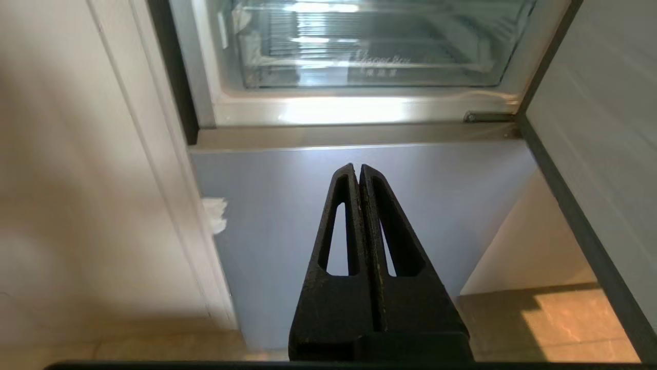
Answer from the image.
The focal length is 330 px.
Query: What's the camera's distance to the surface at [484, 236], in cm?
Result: approx. 71.2 centimetres
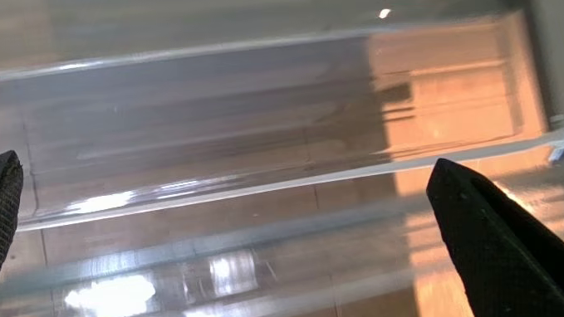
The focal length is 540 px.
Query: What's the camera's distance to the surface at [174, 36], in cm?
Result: approx. 34.5 centimetres
